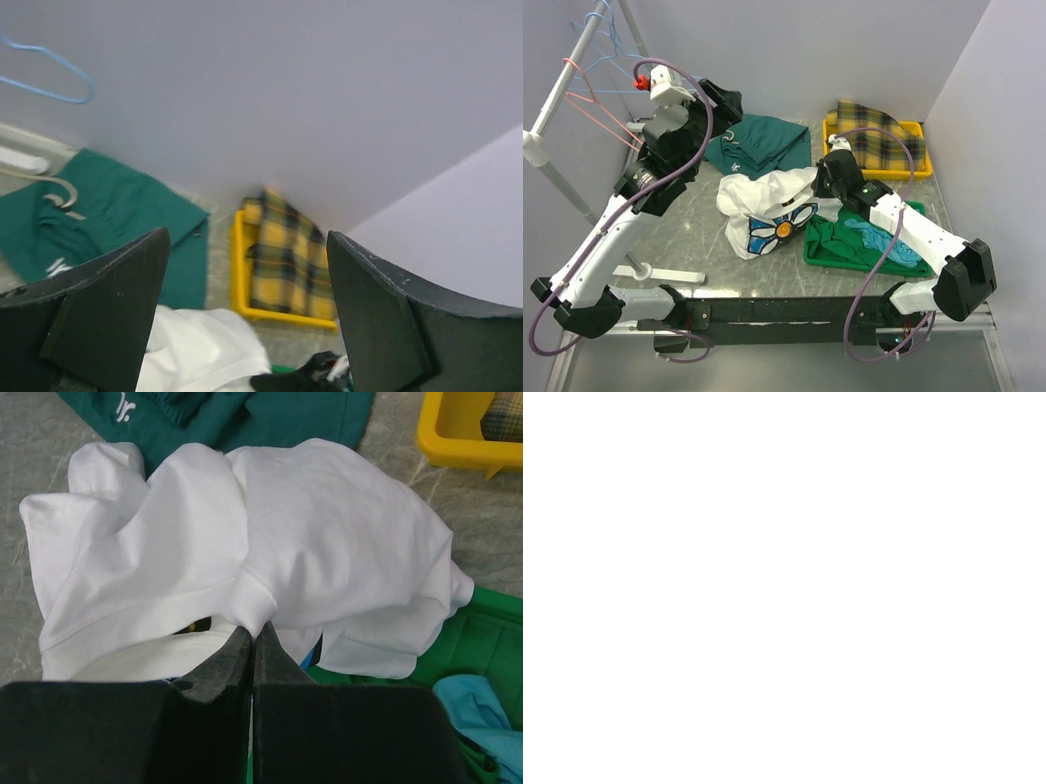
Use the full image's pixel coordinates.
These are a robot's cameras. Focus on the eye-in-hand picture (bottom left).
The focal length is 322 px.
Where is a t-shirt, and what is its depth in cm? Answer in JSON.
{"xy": [327, 539], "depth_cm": 15.5}
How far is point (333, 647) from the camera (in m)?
0.229
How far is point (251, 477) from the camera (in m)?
0.200
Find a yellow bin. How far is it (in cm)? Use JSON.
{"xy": [458, 441], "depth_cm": 22.3}
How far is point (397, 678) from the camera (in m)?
0.255
